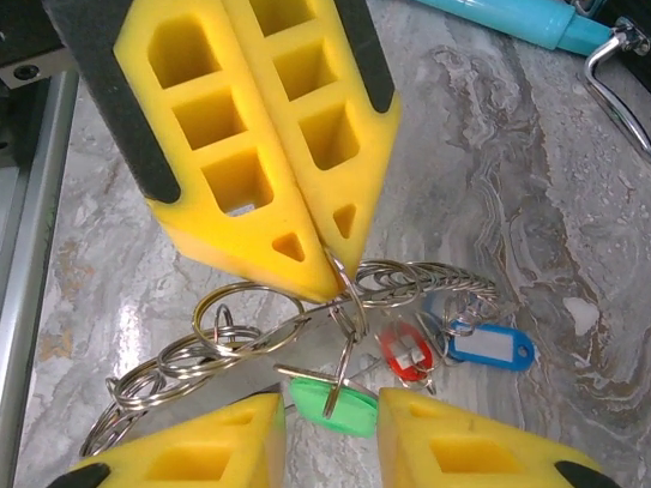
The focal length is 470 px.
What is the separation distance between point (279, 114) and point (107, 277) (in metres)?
0.22

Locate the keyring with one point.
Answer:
(349,306)

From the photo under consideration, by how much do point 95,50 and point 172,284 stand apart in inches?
8.05

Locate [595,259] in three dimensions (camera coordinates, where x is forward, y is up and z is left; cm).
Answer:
(27.0, -0.9, -15.7)

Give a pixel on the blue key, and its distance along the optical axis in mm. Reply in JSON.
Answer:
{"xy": [490, 345], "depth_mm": 232}

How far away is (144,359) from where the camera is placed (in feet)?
0.79

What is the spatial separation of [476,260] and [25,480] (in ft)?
0.82

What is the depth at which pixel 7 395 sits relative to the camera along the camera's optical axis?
234 mm

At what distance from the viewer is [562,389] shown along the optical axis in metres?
0.23

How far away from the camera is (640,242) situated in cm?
27.6

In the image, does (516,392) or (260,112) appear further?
(516,392)

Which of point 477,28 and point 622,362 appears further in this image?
point 477,28

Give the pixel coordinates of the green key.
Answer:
(332,407)

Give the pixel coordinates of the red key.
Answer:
(404, 350)

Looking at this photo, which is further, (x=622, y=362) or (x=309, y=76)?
(x=622, y=362)

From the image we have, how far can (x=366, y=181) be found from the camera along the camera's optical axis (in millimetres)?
89

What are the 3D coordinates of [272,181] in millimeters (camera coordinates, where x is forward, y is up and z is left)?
(83, 11, 9)

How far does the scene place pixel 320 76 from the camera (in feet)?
0.30

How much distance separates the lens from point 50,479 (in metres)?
0.21

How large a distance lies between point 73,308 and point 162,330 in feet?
0.17

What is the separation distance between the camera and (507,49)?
1.180 ft
